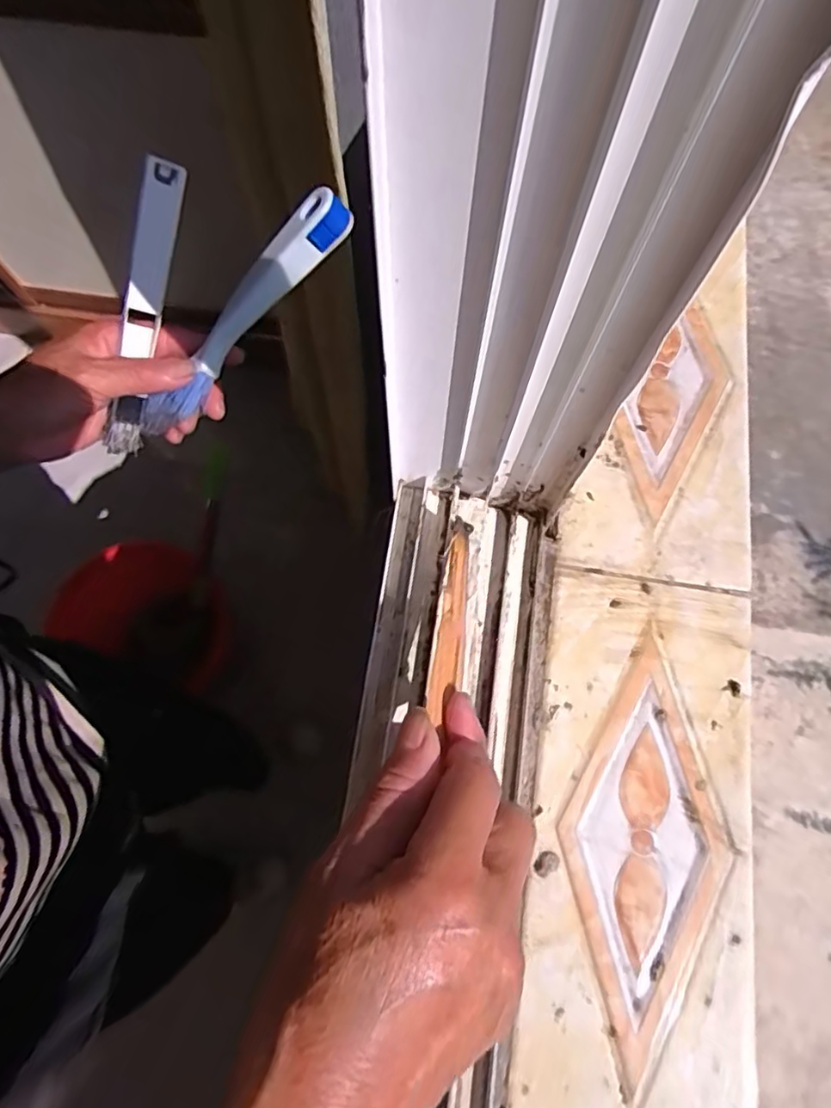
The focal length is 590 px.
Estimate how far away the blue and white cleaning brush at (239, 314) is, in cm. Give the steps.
Edge pixels: (341, 200), (142, 434)
Real size across the line of sight ≈ 17.5 cm
Apparent size = √((341 - 142)² + (434 - 200)²) = 307 px
Distance = focal length · real size / apparent size = 590 · 17.5 / 307 = 33.6 cm
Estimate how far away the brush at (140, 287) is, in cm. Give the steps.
Edge pixels: (167, 160), (120, 453)
Real size across the line of sight ≈ 16.5 cm
Apparent size = √((167 - 120)² + (453 - 160)²) = 297 px
Distance = focal length · real size / apparent size = 590 · 16.5 / 297 = 32.8 cm
